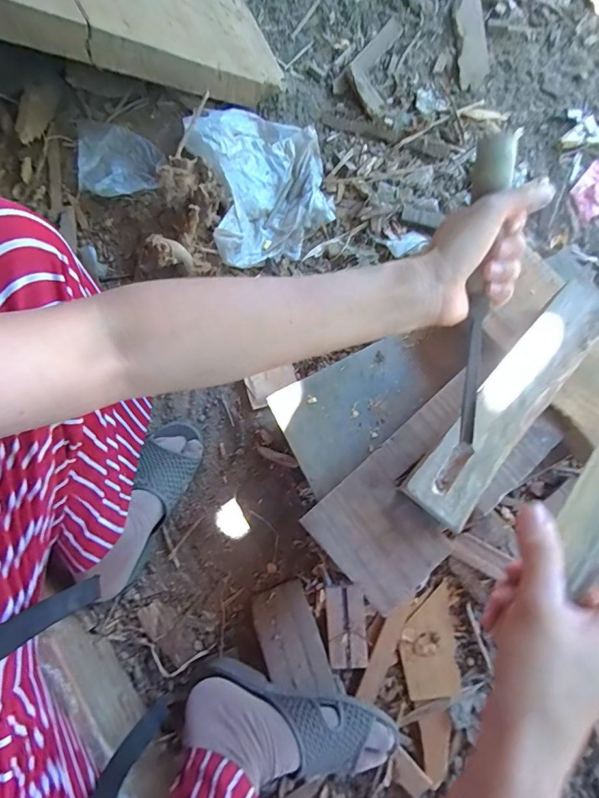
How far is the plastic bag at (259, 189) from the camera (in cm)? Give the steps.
Edge pixels: (240, 109), (277, 260)
Real span ≈ 24.7 cm
Span in pixels = √((277 − 240)² + (260 − 109)²) = 155 px
Focal length ≈ 420 px
Depth = focal length × real span ÷ span in pixels = 420 × 24.7 ÷ 155 = 66.9 cm
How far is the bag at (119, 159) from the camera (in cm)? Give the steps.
Edge pixels: (76, 159), (163, 159)
Real span ≈ 14.3 cm
Span in pixels = 163 − 76 = 87 px
Depth = focal length × real span ÷ span in pixels = 420 × 14.3 ÷ 87 = 69.0 cm
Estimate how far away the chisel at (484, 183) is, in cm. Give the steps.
Edge pixels: (507, 130), (460, 442)
Real span ≈ 25.7 cm
Span in pixels = √((507 − 460)² + (442 − 130)²) = 316 px
Depth = focal length × real span ÷ span in pixels = 420 × 25.7 ÷ 316 = 34.2 cm
